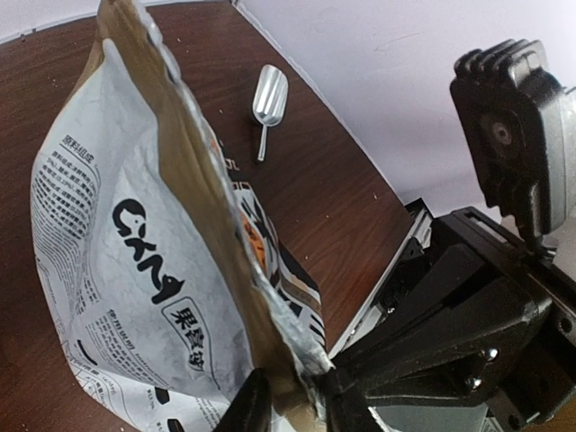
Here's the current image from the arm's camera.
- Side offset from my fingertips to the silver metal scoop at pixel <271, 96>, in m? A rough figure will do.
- Should be 0.05 metres left.
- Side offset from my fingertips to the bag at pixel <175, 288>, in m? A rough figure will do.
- Should be 0.04 metres left.
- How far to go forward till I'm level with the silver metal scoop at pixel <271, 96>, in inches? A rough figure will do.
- Estimated 17 inches.
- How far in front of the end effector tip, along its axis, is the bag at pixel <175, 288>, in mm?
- 17 millimetres more.
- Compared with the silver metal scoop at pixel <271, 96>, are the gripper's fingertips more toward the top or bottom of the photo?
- The gripper's fingertips are closer to the bottom edge than the silver metal scoop at pixel <271, 96>.
